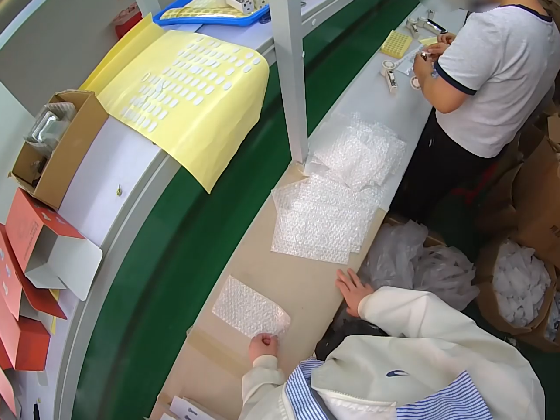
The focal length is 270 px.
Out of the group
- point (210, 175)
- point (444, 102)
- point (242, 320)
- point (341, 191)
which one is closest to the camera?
point (210, 175)

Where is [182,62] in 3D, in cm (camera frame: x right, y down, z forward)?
(-19.2, -27.4, 42.3)

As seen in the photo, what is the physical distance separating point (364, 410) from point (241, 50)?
554mm

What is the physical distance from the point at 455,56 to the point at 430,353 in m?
0.586

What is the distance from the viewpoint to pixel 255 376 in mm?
497

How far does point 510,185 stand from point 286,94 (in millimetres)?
1378

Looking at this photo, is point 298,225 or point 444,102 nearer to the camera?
point 444,102

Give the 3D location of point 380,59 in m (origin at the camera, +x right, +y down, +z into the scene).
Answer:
(0.423, -0.697, 1.018)

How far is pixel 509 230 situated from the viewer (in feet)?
3.448

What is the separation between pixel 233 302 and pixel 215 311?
64 millimetres

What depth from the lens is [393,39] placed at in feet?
3.534

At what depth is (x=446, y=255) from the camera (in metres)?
1.019

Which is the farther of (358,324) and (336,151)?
(336,151)

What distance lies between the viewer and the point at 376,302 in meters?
0.516

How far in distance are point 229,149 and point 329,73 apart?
0.879 metres

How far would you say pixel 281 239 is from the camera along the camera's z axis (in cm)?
75.4

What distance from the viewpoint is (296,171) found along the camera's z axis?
0.836 m

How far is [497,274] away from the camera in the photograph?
3.490ft

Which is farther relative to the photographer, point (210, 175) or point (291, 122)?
point (291, 122)

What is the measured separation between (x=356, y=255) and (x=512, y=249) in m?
1.141

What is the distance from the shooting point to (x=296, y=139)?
736 mm

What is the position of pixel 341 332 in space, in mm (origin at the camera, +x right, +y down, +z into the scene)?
(113, 237, 472)

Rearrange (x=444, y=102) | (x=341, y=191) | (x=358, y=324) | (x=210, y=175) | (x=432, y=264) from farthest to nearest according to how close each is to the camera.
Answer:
(x=432, y=264) → (x=341, y=191) → (x=444, y=102) → (x=358, y=324) → (x=210, y=175)
